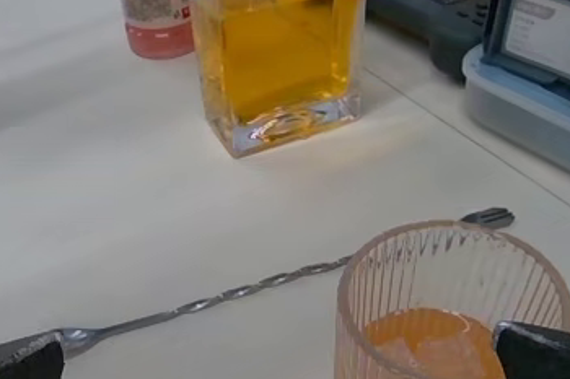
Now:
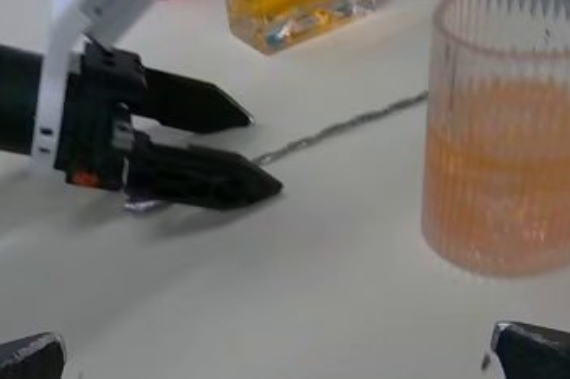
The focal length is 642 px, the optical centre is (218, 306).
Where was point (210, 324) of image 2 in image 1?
out of view
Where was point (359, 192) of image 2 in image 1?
[283, 372]
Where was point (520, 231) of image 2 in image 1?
out of view
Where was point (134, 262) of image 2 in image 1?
out of view
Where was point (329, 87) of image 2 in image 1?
[289, 216]
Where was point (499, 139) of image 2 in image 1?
out of view
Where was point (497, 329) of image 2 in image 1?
on the gripper
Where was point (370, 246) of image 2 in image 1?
out of view
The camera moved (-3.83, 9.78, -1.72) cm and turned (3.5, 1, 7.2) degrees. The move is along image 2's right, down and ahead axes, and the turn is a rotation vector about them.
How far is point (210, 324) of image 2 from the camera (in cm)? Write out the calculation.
In image 1: out of view, so can't triangulate
Depth by eye ≈ 26.0 cm
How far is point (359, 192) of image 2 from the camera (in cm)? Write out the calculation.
In image 1: (283, 372)
Lens distortion: small
Corrected for the turn = (283, 372) rotated by (-3.5, -1, -7.2) degrees = (282, 404)
Parallax in y = 404 - 192 = 212 px
Pixels from centre = 404 - 306 = 98 px
Depth = (focal length · move down - pixels from centre · move ahead) / parallax = (642 · 9.78 - 98 · (-1.72)) / 212 = (6278.76 - (-168.56)) / 212 = 6447.32 / 212 = 30.4 cm
